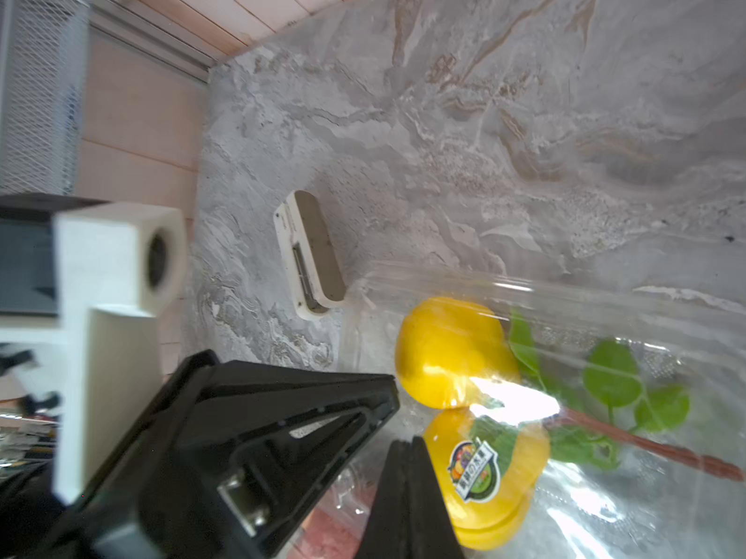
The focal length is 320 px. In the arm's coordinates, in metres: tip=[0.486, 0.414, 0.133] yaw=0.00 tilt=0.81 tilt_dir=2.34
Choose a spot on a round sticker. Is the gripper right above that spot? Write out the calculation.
Round sticker: at (473, 470)
Going straight down, the gripper lands at: (486, 409)
Error right in the image ~ -0.001 m
Error up in the image ~ -0.020 m
Image right, in the arm's axes = (cos(yaw), sin(yaw)) = (cos(0.00), sin(0.00)) = (1.000, 0.000)
Image up, in the arm's axes = (-sin(yaw), cos(yaw)) = (0.000, 1.000)
Move = error right * image right + error up * image up = -0.001 * (1.000, 0.000) + (-0.020) * (0.000, 1.000) = (-0.001, -0.020) m
Target = tip + move = (0.486, 0.414) + (-0.001, -0.020) = (0.485, 0.394) m
Distance to move = sqrt((-0.001)**2 + (-0.020)**2) = 0.02002 m
Lined up (within 0.02 m)? 0.02002 >= 0.02, so no
